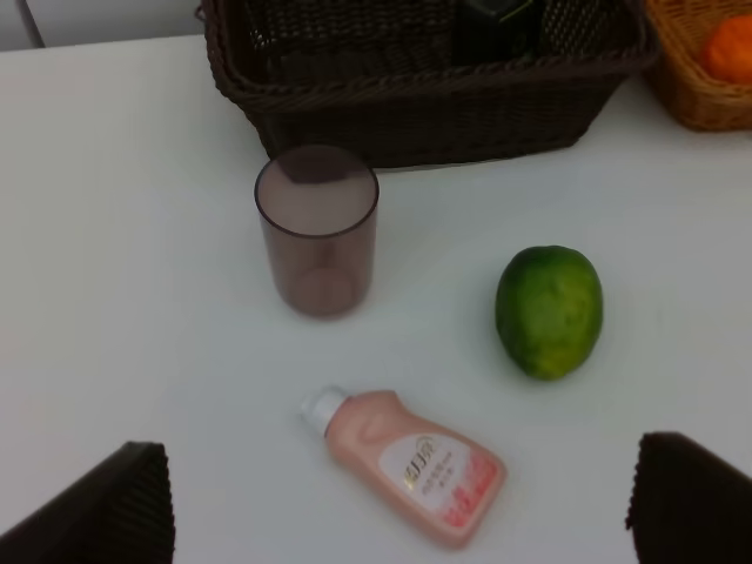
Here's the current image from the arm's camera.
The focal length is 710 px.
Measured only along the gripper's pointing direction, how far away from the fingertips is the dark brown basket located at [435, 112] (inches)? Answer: 15.0 in
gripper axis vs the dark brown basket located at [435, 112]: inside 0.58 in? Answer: no
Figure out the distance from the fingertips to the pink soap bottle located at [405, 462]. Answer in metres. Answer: 0.264 m
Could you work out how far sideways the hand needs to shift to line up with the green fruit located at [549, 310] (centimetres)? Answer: right 9.4 cm
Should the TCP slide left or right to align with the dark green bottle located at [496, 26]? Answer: right
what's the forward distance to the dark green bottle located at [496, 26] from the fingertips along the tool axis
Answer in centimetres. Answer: 42.5 cm
